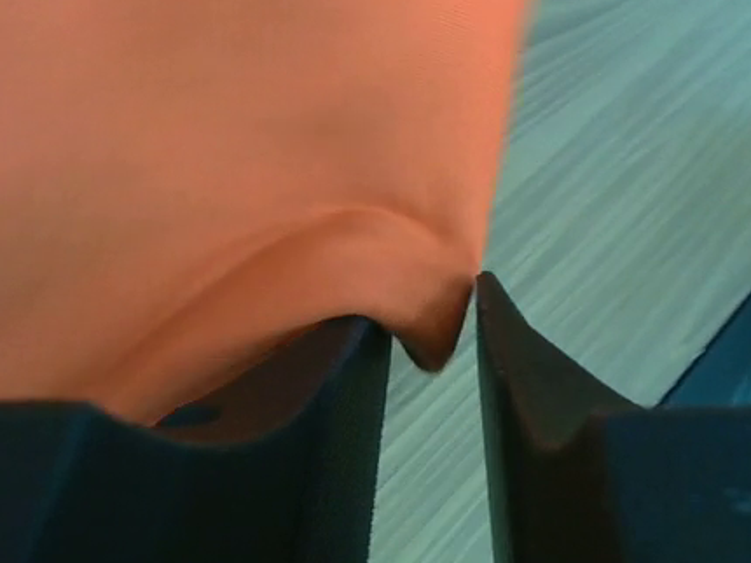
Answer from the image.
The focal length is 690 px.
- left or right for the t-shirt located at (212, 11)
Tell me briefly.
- Left, as far as I can tell.
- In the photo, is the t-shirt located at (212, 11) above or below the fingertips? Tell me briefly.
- In the photo, the t-shirt located at (212, 11) is above the fingertips.
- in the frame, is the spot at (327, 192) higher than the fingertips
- Yes.
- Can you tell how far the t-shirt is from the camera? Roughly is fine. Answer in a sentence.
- The t-shirt sits about 12 cm away.
